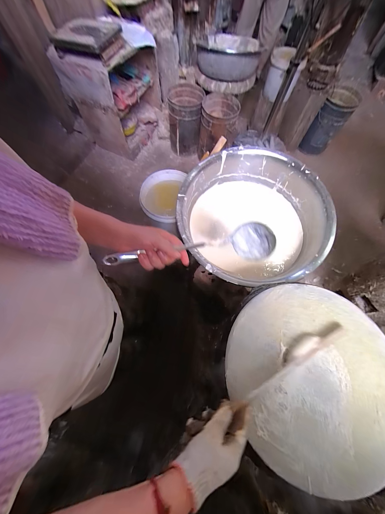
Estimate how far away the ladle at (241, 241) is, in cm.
41.1
